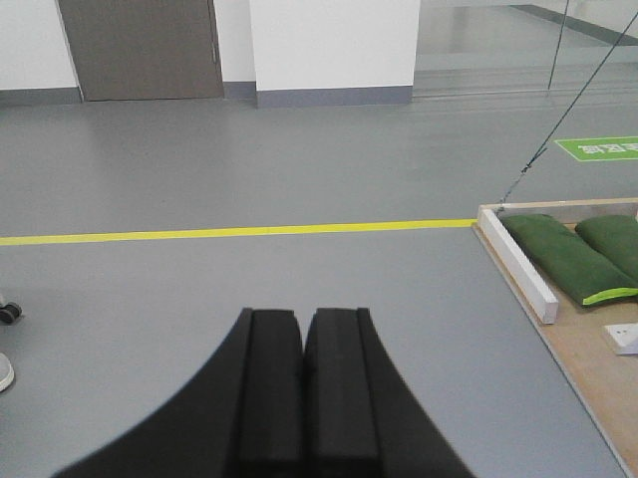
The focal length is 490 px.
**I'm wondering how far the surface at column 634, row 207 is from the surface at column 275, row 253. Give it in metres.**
about 1.27 metres

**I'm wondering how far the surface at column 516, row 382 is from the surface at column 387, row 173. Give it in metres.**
about 1.20 metres

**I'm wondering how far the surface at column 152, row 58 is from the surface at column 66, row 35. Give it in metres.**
about 0.52 metres

